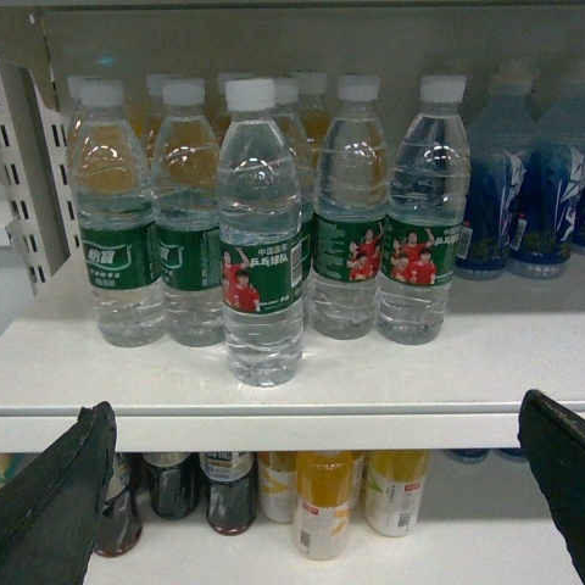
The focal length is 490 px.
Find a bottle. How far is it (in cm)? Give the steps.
Position in the image: (427, 195)
Opposite edges: (404, 342), (446, 75)
Apparent size = √((446 - 404)² + (342 - 75)²) = 270 px
True size ≈ 22.1 cm
Depth = focal length × true size / apparent size = 490 × 22.1 / 270 = 40.1 cm
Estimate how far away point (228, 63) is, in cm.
55.4
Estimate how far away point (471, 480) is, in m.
0.664
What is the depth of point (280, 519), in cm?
59.9
